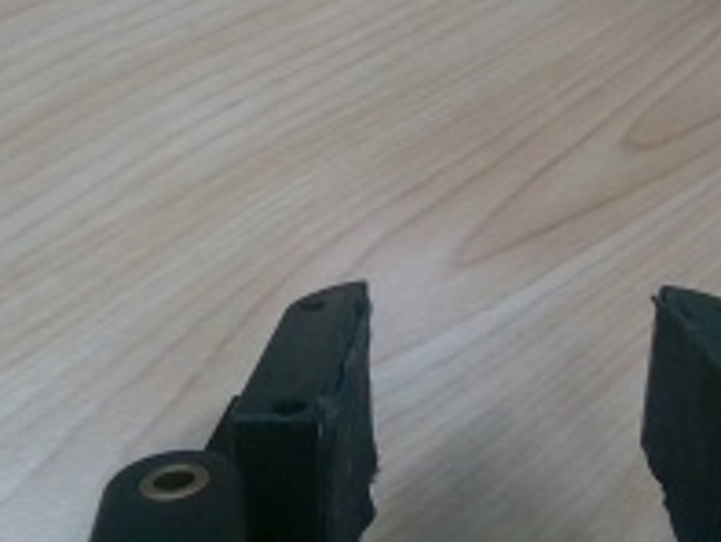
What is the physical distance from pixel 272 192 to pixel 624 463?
8.1cm

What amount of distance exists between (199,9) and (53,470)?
11.1 centimetres

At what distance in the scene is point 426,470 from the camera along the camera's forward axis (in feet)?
0.40

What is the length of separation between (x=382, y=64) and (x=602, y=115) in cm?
4.9

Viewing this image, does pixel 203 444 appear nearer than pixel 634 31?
Yes

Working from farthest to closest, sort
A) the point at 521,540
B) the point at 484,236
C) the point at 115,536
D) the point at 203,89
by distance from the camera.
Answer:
the point at 203,89
the point at 484,236
the point at 521,540
the point at 115,536

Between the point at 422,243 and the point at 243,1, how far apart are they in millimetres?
79

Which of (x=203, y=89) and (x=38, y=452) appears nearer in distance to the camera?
(x=38, y=452)

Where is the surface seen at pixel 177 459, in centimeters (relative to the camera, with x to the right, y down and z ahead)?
(-1.7, 1.7, 7.4)

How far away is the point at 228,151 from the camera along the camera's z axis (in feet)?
0.53

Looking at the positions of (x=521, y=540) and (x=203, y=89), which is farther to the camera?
(x=203, y=89)

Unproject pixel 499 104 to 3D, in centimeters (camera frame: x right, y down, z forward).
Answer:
(3.0, -3.6, 17.2)

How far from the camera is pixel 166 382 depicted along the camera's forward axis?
129mm

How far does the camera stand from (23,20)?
0.595 ft

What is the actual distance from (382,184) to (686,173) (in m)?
0.06

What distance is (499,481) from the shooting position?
0.12 m

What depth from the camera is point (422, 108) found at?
0.17 meters

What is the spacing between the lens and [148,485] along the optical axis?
0.233 feet

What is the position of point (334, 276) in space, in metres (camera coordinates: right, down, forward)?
(-0.004, 0.001, 0.143)

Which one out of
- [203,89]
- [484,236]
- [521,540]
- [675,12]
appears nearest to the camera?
[521,540]

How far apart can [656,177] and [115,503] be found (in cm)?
12.9

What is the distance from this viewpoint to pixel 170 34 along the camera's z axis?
7.12 inches

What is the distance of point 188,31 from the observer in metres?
0.18
